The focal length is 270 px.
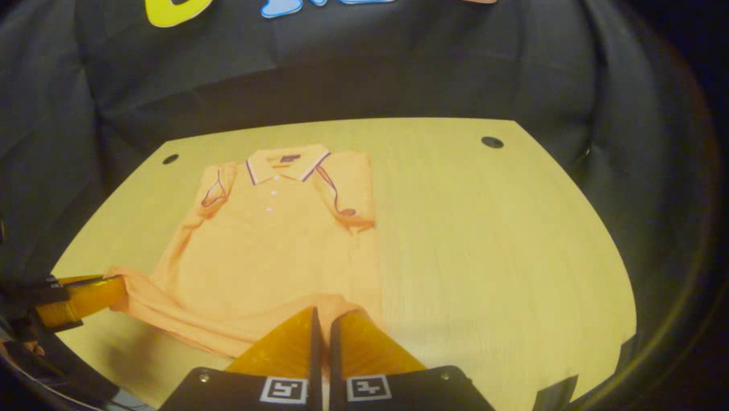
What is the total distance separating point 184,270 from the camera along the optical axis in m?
0.283

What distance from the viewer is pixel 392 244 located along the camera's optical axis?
33.4 centimetres

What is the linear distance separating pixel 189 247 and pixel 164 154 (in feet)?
1.618

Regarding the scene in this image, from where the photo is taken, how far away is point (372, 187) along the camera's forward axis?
42.2 cm

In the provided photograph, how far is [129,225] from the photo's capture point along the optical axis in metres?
0.358

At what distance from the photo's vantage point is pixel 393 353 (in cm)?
9.6

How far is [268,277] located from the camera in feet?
0.954

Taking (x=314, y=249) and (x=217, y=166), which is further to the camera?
(x=217, y=166)

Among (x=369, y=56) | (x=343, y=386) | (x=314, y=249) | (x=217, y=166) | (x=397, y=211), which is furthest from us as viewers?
(x=369, y=56)

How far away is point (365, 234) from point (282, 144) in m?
0.362

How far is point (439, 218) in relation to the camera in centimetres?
36.5

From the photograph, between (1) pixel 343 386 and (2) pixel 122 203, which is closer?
(1) pixel 343 386

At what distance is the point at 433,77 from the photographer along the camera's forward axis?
0.577 meters

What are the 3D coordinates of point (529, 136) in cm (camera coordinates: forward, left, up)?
(55.4, -44.2, 19.6)

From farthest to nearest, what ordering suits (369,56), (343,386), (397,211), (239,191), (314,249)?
(369,56)
(239,191)
(397,211)
(314,249)
(343,386)

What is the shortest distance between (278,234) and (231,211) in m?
0.108

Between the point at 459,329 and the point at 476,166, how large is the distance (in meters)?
0.338

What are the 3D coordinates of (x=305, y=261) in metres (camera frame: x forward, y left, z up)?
(0.312, 0.073, -0.080)

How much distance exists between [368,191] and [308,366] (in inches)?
13.23

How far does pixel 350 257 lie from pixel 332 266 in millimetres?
26

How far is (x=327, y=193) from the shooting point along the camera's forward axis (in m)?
0.385

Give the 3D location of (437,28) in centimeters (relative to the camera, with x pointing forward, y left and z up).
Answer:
(48.1, -20.7, 48.8)

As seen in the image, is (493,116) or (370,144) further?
(493,116)
